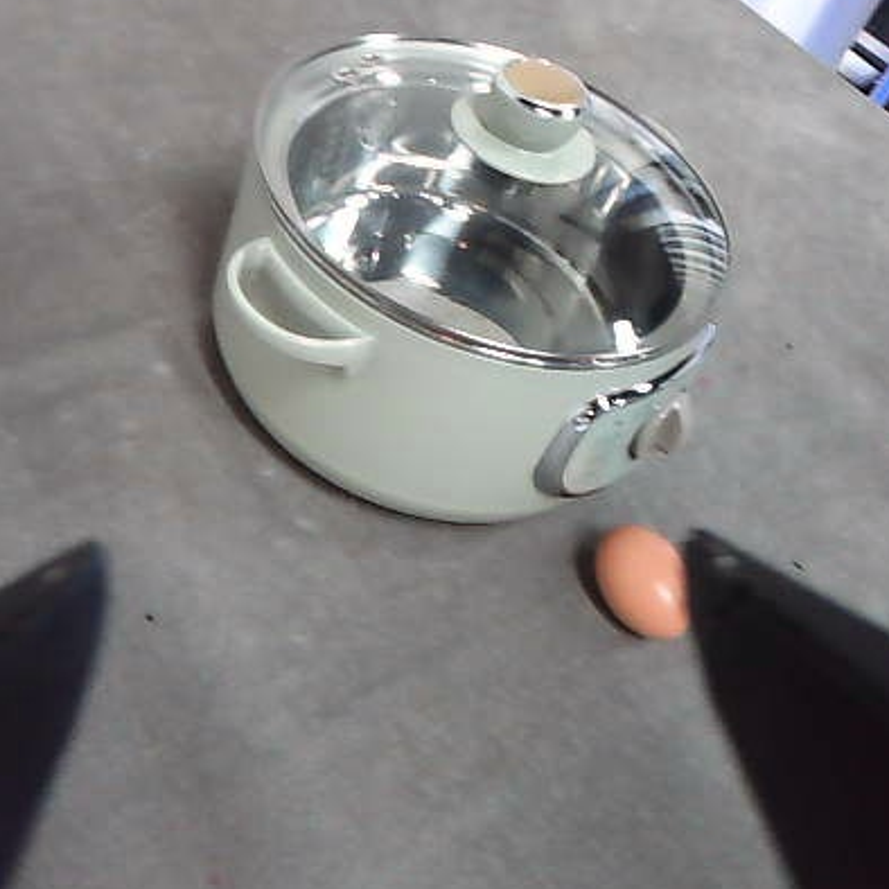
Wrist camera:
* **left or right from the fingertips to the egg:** right
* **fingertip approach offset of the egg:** 31 cm
